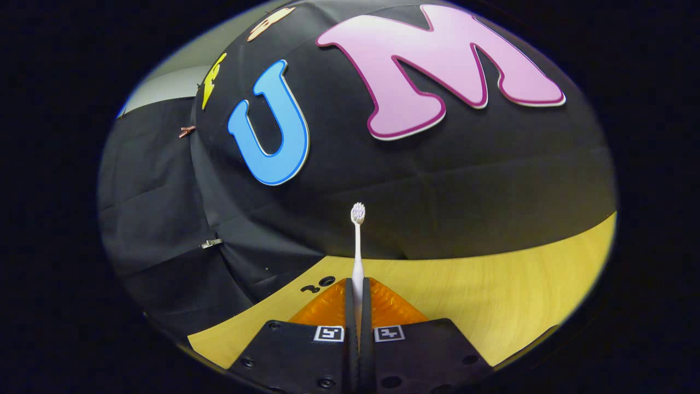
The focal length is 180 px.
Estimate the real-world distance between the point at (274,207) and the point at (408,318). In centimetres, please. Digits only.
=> 50.3
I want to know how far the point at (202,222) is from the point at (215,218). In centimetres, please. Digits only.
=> 8.4
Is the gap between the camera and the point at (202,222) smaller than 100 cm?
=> yes
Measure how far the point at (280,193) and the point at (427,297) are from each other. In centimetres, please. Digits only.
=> 45.0
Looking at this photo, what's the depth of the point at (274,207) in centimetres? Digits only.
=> 49.8
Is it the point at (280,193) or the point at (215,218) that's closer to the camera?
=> point at (280,193)
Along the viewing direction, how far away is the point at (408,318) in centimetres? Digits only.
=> 7.3
